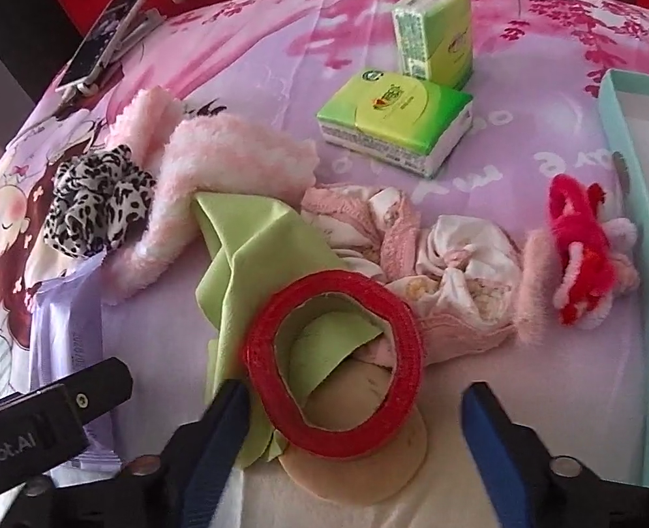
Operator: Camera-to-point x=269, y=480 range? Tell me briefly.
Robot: It's roughly 0.130 metres from the lens.
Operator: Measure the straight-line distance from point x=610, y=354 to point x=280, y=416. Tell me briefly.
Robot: I'd say 0.118 metres.
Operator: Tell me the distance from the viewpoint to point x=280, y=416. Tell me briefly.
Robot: About 0.107 metres.
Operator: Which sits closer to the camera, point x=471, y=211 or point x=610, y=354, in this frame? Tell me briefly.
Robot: Looks like point x=610, y=354.
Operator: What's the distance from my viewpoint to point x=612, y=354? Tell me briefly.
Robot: About 0.117 metres from the camera.
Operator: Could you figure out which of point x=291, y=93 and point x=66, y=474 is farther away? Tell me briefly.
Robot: Point x=291, y=93 is further away.
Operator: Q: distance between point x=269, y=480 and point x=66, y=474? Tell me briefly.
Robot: Somewhere around 0.117 metres.
